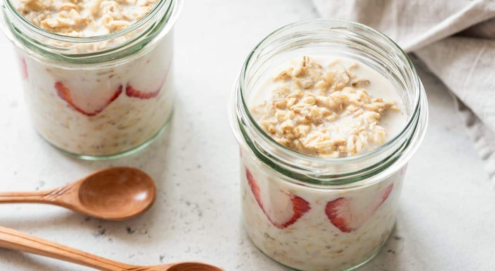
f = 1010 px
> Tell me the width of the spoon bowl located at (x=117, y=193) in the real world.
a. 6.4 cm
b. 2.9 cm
b
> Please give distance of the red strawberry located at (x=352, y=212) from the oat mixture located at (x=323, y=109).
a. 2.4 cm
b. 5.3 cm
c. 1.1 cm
b
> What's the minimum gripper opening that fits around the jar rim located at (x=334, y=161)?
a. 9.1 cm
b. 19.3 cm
a
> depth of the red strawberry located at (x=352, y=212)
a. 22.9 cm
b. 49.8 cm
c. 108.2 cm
b
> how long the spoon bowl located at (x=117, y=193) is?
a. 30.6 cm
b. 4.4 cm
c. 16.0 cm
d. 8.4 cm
b
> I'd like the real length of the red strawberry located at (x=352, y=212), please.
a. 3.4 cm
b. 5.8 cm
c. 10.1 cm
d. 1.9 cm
a
